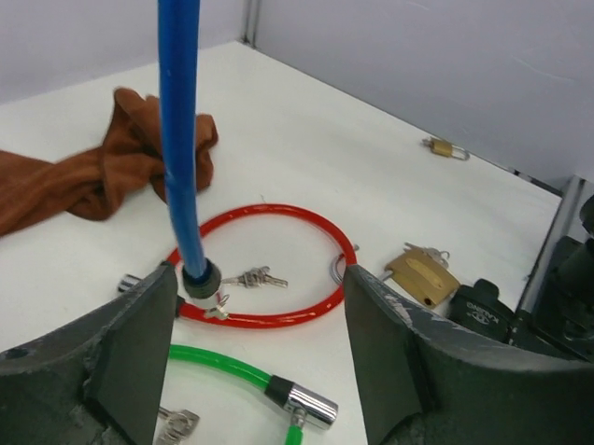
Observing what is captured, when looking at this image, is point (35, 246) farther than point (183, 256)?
Yes

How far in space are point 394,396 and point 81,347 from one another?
0.07m

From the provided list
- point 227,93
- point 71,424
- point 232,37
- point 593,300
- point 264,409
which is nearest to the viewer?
point 71,424

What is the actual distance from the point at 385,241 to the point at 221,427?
0.949 feet

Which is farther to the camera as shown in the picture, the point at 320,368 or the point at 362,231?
the point at 362,231

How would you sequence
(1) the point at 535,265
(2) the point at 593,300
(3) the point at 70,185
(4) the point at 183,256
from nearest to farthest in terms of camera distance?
(4) the point at 183,256, (3) the point at 70,185, (2) the point at 593,300, (1) the point at 535,265

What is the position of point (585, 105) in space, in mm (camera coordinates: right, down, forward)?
(448, -182, 662)

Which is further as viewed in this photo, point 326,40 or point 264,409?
point 326,40

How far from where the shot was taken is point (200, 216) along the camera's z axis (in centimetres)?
46.8

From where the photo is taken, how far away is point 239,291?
1.321ft

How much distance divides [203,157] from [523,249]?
433mm

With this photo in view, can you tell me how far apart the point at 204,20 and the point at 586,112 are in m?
0.71

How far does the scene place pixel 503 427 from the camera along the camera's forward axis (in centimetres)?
5.8

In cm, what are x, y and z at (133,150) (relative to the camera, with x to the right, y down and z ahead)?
(-20.7, -9.1, 49.4)

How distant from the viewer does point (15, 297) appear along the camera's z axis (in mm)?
346

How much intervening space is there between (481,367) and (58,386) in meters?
0.06

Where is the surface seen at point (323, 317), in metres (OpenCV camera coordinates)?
(0.025, 0.094, 0.401)

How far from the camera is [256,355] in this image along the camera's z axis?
35.7 centimetres

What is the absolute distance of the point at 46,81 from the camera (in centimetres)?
62.1

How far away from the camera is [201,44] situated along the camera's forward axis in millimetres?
856

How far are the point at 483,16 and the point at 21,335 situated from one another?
0.78 meters

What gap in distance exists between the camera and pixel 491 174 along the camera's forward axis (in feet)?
2.19

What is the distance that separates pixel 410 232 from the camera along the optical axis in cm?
52.3
